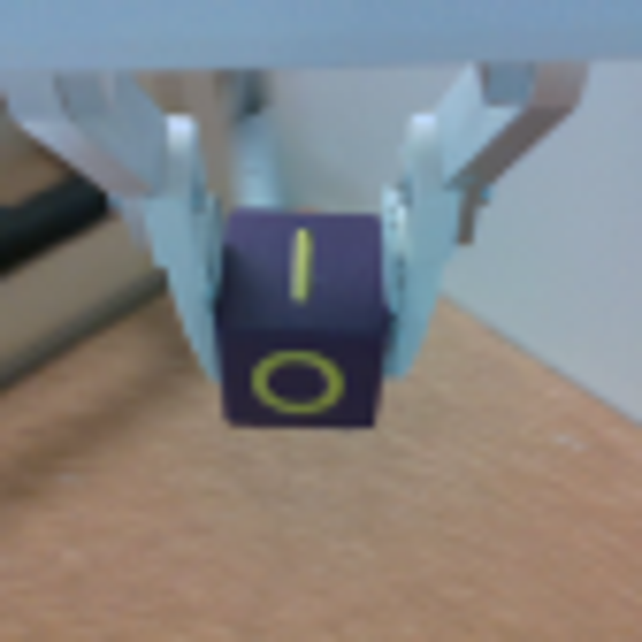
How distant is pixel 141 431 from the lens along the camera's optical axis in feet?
1.664

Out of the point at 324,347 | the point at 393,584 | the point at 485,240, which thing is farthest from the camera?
the point at 485,240

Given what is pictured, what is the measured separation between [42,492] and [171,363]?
114 millimetres

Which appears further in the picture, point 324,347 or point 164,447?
point 164,447

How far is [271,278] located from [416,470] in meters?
0.329

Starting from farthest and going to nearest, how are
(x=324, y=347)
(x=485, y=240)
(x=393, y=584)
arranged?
1. (x=485, y=240)
2. (x=393, y=584)
3. (x=324, y=347)

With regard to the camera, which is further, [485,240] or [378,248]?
[485,240]

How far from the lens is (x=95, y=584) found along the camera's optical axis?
44.5 cm

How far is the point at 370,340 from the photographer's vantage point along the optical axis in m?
0.174

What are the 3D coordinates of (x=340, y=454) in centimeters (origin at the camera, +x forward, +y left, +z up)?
(49.2, -0.7, -8.1)

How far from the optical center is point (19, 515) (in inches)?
18.68

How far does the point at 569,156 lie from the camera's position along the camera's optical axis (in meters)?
0.433

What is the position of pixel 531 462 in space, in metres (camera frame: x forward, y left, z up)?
(0.485, -0.122, -0.085)

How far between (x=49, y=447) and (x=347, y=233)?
37.7 cm

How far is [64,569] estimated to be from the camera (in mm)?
452

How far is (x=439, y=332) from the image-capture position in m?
0.549

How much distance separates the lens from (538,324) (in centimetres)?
51.6

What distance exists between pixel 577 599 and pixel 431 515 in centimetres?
8.8

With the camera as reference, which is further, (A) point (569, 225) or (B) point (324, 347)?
(A) point (569, 225)

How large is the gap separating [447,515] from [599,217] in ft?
0.618

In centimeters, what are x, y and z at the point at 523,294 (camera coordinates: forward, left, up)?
(51.2, -12.4, 1.8)

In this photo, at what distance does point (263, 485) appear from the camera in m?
0.480

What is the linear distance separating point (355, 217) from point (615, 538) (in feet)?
1.107
